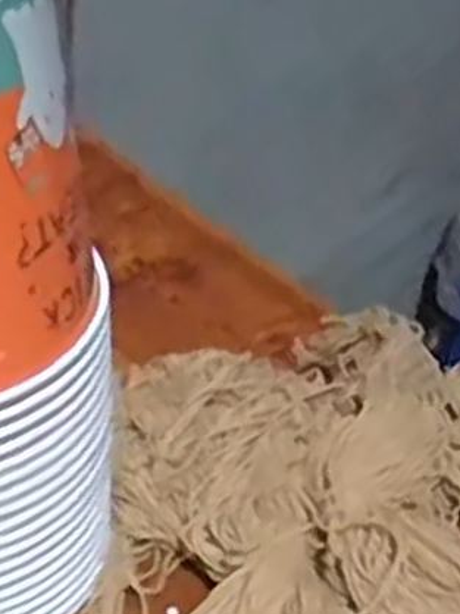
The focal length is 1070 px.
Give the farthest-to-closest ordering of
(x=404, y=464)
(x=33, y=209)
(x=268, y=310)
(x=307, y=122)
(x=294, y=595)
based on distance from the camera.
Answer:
(x=307, y=122) → (x=268, y=310) → (x=404, y=464) → (x=294, y=595) → (x=33, y=209)

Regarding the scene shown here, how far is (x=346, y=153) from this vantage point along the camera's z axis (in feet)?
5.81

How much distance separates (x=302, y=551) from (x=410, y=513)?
0.05m

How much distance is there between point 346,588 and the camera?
454mm

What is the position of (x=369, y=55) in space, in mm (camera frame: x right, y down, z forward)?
(204, -368, 1678)

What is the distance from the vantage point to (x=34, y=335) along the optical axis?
0.40m

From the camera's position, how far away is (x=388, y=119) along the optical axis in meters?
1.70

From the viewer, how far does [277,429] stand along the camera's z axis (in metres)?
0.53

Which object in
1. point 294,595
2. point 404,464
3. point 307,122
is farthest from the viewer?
point 307,122

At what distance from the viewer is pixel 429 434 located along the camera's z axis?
53.0cm

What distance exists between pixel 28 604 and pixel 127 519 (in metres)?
0.07

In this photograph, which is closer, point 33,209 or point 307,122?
point 33,209

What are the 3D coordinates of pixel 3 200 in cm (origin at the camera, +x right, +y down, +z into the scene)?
(-7.7, -3.6, 36.5)

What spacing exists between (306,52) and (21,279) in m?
1.42

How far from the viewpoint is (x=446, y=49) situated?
63.68 inches

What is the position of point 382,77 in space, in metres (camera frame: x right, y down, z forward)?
(0.223, -0.335, 1.673)

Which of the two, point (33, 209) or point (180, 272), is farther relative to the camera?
point (180, 272)

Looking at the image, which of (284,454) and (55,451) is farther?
(284,454)

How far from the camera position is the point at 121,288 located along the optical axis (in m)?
0.72

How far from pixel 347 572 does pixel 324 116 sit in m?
1.38

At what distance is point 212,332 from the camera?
0.69 meters

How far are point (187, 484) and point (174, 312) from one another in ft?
0.71

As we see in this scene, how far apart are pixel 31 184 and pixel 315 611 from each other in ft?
0.70
